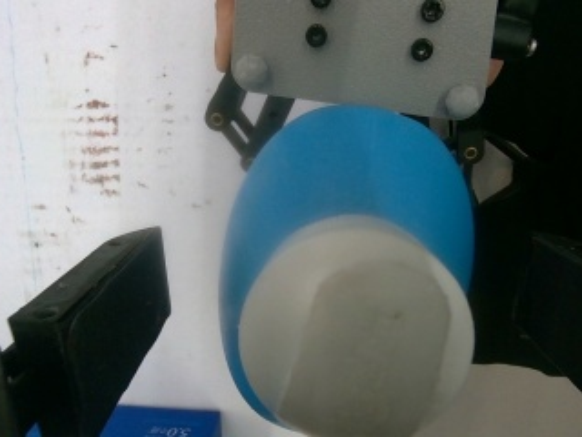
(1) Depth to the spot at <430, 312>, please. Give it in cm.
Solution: 7.0
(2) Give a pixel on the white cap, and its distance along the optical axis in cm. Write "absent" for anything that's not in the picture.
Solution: <351, 335>, 7.0 centimeters
